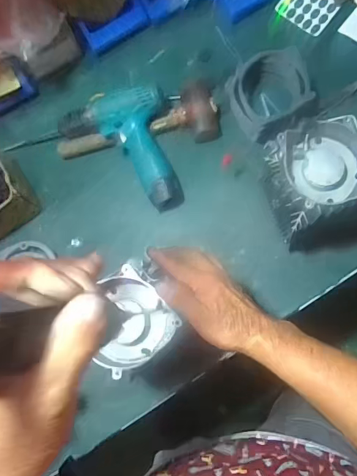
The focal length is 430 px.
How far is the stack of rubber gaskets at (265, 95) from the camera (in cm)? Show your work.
Opposite edges: (232, 113), (307, 67)
Physical size ≈ 14.8 cm
Size in pixels = √((307 − 232)² + (113 − 67)²) = 88 px
Distance = focal length × physical size / size in pixels = 430 × 14.8 / 88 = 72.3 cm
